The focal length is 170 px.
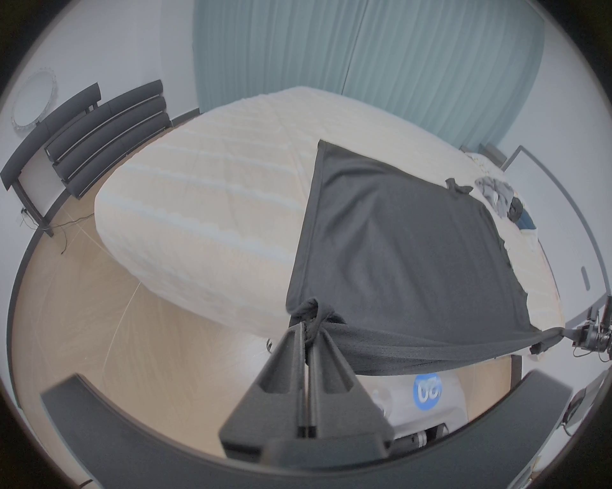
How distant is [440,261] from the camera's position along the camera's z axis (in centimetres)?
20.0

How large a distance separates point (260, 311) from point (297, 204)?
14.7 cm

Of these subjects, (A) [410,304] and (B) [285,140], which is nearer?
(A) [410,304]

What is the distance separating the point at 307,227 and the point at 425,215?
221 millimetres

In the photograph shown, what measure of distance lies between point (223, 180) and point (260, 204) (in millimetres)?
78

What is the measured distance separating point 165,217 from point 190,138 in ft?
0.793

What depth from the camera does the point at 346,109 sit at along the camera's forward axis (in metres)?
0.631

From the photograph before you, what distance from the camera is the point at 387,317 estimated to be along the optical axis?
0.160m

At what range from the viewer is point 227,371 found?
0.412 metres

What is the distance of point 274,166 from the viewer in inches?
10.34

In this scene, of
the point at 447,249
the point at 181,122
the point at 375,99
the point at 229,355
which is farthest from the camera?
the point at 181,122

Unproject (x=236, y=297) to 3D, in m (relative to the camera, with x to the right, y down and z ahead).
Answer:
(-0.081, 0.063, 0.181)

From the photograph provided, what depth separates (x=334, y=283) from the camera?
168 mm

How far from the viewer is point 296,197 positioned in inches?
9.05

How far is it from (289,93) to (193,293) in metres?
1.023

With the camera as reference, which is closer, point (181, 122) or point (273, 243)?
point (273, 243)

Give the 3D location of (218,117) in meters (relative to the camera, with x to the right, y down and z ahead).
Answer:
(-0.250, -0.363, 0.365)

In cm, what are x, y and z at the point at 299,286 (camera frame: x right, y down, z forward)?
(-0.6, 4.2, 16.5)

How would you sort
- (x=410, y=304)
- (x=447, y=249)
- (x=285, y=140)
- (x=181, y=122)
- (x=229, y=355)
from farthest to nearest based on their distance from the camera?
(x=181, y=122) → (x=229, y=355) → (x=285, y=140) → (x=447, y=249) → (x=410, y=304)

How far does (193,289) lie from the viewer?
0.643 ft

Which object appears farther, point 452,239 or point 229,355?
point 229,355

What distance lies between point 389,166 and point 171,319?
804mm

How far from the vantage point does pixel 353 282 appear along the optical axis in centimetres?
17.1
